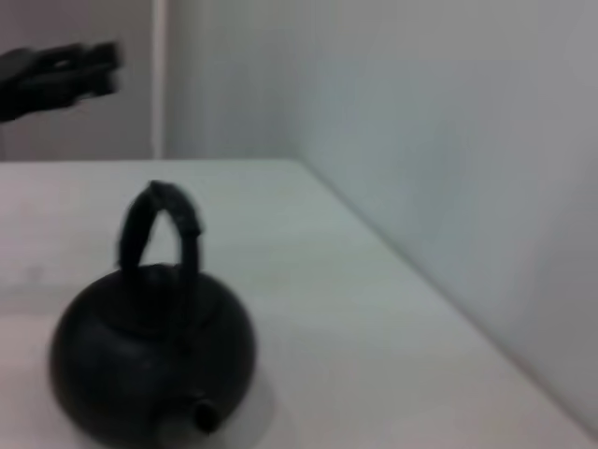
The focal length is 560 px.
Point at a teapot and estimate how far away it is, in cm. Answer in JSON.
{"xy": [149, 345], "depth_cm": 30.8}
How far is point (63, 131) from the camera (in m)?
1.415
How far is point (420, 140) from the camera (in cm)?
57.4
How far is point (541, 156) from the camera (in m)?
0.441
